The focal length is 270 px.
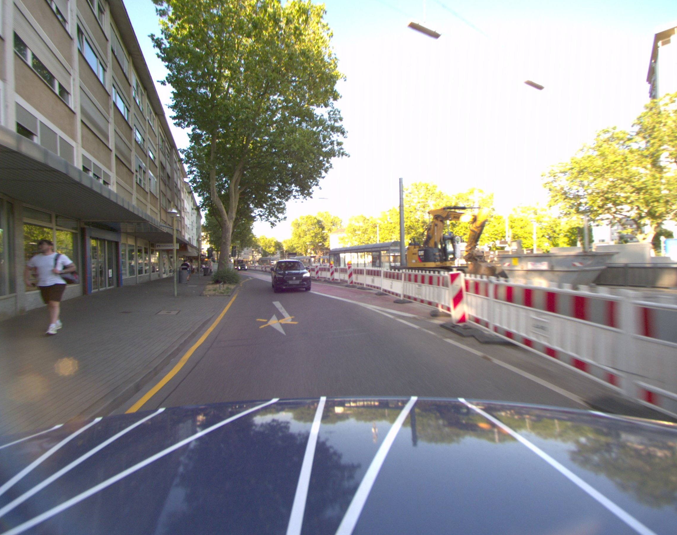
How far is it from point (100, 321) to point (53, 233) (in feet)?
19.6

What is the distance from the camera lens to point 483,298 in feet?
16.6

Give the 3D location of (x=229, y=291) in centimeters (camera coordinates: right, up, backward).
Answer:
(-591, -126, -1415)

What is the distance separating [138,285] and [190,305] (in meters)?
9.52

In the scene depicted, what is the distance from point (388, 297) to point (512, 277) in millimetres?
6482

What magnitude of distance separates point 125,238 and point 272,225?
62.7ft

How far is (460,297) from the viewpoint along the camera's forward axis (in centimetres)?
540

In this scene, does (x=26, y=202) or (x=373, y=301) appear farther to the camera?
(x=373, y=301)

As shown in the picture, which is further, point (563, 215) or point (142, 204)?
point (563, 215)

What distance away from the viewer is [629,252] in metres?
11.3

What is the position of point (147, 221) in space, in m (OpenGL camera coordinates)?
(-7.96, 1.90, -10.65)

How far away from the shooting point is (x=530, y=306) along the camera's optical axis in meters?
3.80

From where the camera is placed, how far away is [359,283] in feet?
46.4

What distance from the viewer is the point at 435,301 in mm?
7192

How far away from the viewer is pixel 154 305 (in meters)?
9.75

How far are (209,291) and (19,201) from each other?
8.70 meters

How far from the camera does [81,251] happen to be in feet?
32.4

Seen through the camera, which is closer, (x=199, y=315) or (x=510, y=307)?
(x=510, y=307)

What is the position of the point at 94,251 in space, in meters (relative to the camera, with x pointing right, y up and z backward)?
(-11.04, 0.74, -11.46)

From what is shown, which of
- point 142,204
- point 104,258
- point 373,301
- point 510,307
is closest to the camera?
point 510,307

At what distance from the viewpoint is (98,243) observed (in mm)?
12545

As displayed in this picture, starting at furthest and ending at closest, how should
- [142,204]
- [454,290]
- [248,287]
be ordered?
[142,204]
[248,287]
[454,290]

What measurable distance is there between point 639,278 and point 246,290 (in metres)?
17.5
